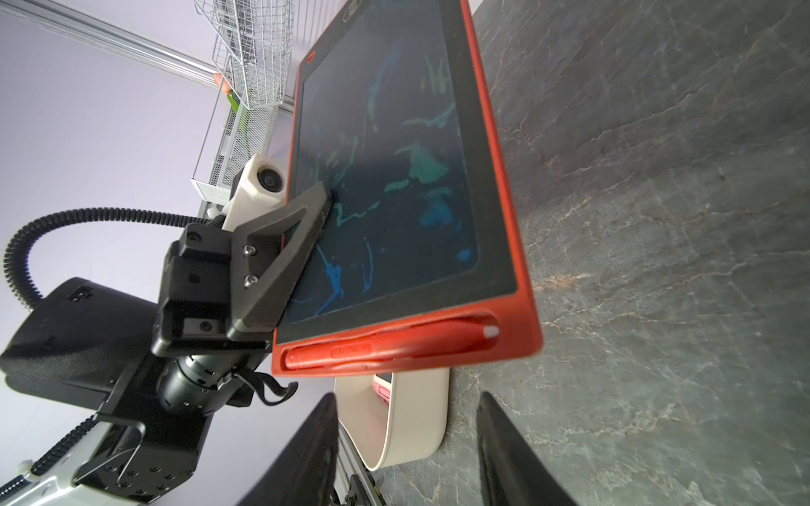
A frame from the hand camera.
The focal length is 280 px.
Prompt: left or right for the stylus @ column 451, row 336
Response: right

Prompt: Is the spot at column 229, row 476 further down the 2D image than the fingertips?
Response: Yes.

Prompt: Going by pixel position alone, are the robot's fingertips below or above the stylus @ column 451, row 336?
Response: Below.

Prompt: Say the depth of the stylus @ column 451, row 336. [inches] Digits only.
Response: 3

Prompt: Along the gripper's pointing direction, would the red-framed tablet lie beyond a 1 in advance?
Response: No.

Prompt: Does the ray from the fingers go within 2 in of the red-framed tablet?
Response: Yes.

